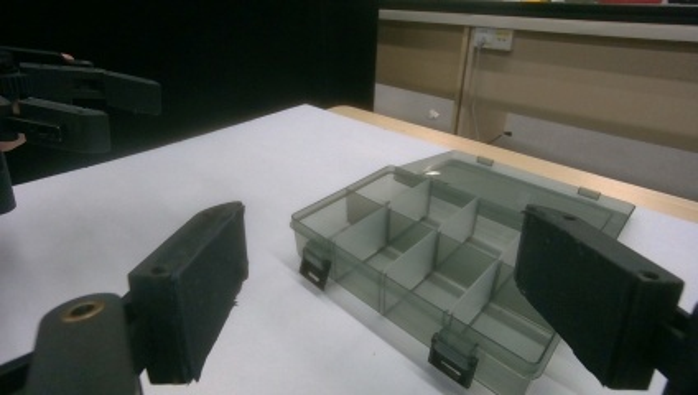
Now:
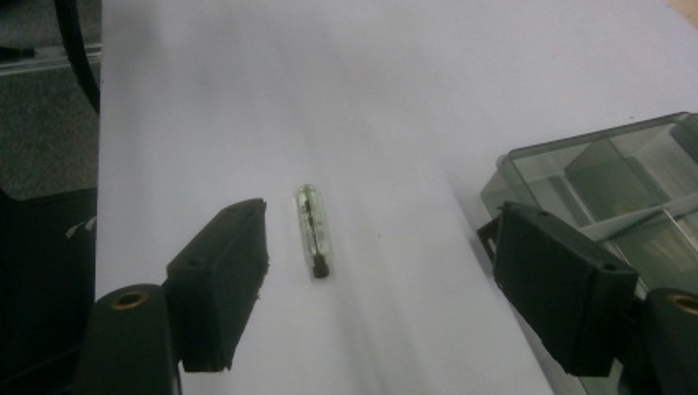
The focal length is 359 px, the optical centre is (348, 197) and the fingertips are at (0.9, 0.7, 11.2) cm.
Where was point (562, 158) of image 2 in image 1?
[336, 213]
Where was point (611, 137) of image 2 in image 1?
[356, 190]
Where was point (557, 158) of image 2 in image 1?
[332, 213]
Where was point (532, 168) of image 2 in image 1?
[320, 224]
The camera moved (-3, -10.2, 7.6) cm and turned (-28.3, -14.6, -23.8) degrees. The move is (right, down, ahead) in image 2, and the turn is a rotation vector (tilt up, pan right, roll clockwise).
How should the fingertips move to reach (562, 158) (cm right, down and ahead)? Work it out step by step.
Same point in image 1: (336, 213)
Lens distortion: small
Corrected for the turn = (336, 213) rotated by (28.3, 14.6, 23.8) degrees = (466, 40)
Parallax in y = 40 - 158 = -118 px
Pixels from centre = 40 - 197 = -157 px
Depth = (focal length × move down - pixels from centre × move ahead) / parallax = (359 × (-10.2) - (-157) × 7.6) / (-118) = (-3661.8 - (-1193.2)) / (-118) = -2468.6 / (-118) = 20.9 cm
Right of the camera = (x - centre x) × depth / focal length = (562 - 348) × 20.9 / 359 = 12.5 cm
Down from the camera = (y - centre y) × depth / focal length = (158 - 197) × 20.9 / 359 = -2.3 cm
Offset = (right, down, depth) - fingertips = (12.5, -2.3, 20.9) - (0.9, 0.7, 11.2) = (11.6, -3.0, 9.7) cm
Between the fingers? no
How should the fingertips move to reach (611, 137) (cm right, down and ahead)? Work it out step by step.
Same point in image 1: (356, 190)
Lens distortion: small
Corrected for the turn = (356, 190) rotated by (28.3, 14.6, 23.8) degrees = (502, 21)
Parallax in y = 21 - 137 = -116 px
Pixels from centre = 21 - 197 = -176 px
Depth = (focal length × move down - pixels from centre × move ahead) / parallax = (359 × (-10.2) - (-176) × 7.6) / (-116) = (-3661.8 - (-1337.6)) / (-116) = -2324.2 / (-116) = 20.0 cm
Right of the camera ≈ 14.8 cm
Down from the camera ≈ -3.4 cm
Offset = (right, down, depth) - fingertips = (14.8, -3.4, 20.0) - (0.9, 0.7, 11.2) = (13.9, -4.1, 8.8) cm
Between the fingers? no
